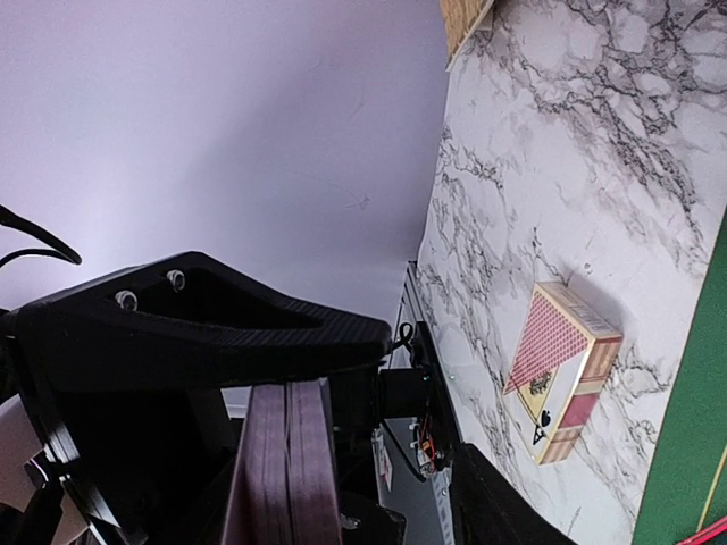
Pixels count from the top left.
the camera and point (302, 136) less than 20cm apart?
no
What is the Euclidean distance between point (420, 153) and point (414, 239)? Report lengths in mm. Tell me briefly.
Taking depth into account, point (420, 153) and point (414, 239) are 139mm apart.
